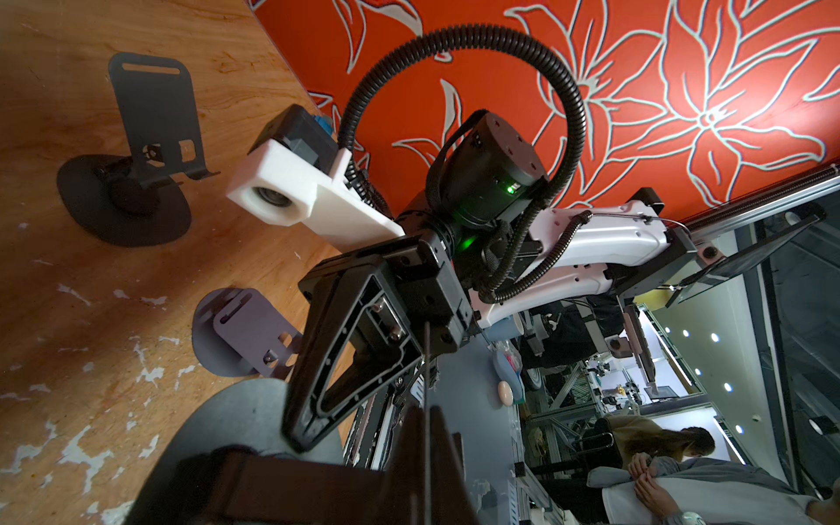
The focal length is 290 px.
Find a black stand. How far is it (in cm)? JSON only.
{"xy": [124, 199], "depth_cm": 24.6}
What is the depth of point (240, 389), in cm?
11.0
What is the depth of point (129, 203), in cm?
24.9
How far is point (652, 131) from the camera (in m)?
0.586
